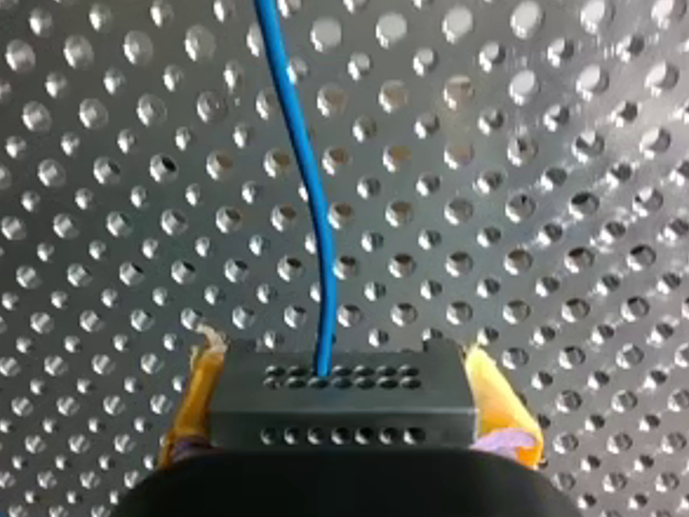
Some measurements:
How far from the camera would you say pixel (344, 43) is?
8.6 in
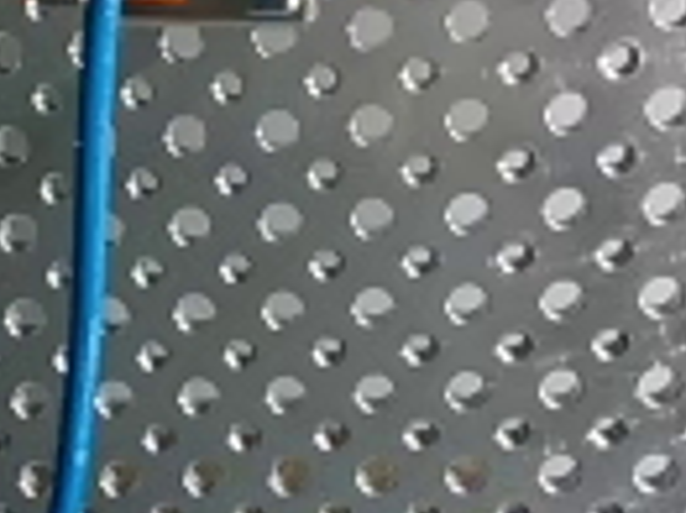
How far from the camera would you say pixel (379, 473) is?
14.4 in
